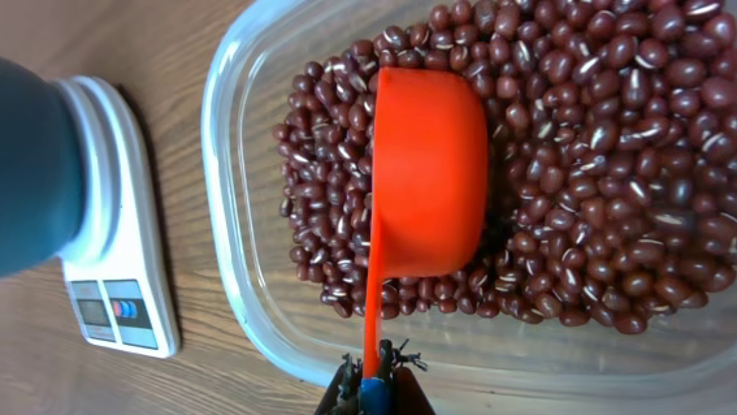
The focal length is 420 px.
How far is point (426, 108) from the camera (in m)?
0.11
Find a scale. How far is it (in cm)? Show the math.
Location: (112, 255)
Endpoints: (81, 77), (128, 351)
Apparent span = √((128 - 81)² + (351 - 77)²) = 278 px
Real span ≈ 21.4 cm
Depth = focal length · real span / apparent span = 420 · 21.4 / 278 = 32.3 cm
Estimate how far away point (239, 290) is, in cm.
14.3
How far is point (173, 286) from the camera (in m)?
0.32
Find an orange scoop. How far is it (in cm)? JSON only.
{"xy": [430, 122], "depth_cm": 10.9}
